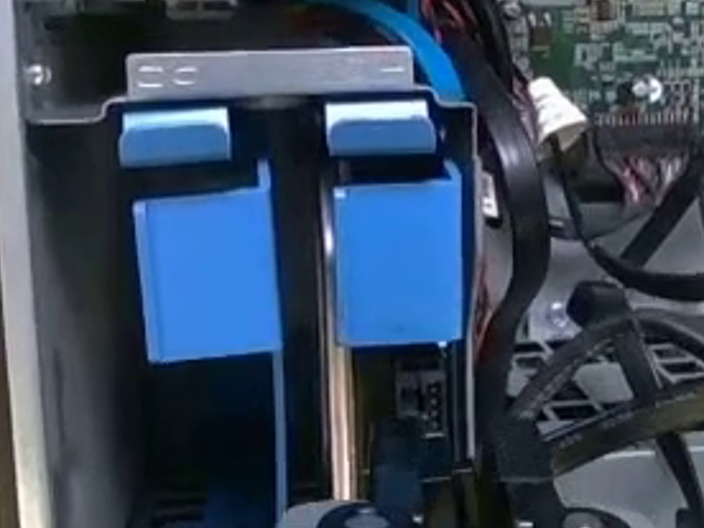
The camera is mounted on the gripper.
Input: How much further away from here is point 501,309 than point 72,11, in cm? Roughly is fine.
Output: approx. 4cm
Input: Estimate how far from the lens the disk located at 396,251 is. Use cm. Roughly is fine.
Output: approx. 16cm
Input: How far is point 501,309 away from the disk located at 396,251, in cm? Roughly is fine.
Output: approx. 5cm
